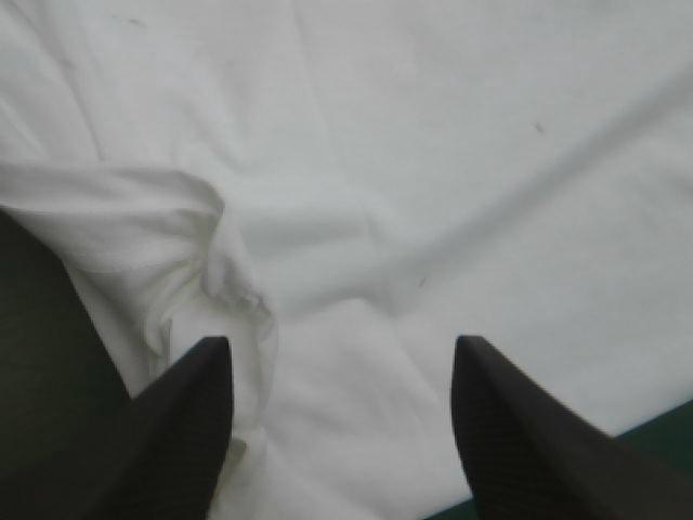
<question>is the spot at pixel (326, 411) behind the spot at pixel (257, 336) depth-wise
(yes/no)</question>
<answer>yes</answer>
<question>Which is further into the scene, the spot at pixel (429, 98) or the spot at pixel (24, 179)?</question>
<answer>spot at pixel (429, 98)</answer>
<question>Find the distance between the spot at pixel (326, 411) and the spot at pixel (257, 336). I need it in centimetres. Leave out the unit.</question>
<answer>5.3</answer>
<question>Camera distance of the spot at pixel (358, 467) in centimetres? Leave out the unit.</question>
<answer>21.4</answer>
